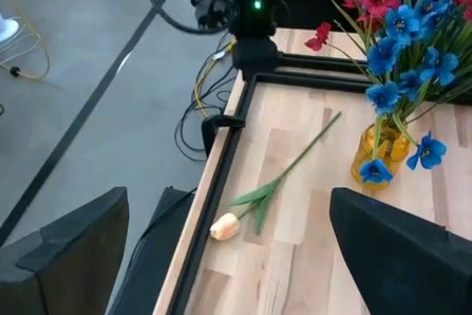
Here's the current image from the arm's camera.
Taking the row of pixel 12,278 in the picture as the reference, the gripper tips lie above it.
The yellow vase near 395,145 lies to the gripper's right.
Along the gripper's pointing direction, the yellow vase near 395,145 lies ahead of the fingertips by 347 mm.
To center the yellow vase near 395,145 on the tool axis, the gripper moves 259 mm right and 110 mm down.
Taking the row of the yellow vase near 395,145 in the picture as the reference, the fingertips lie below it.
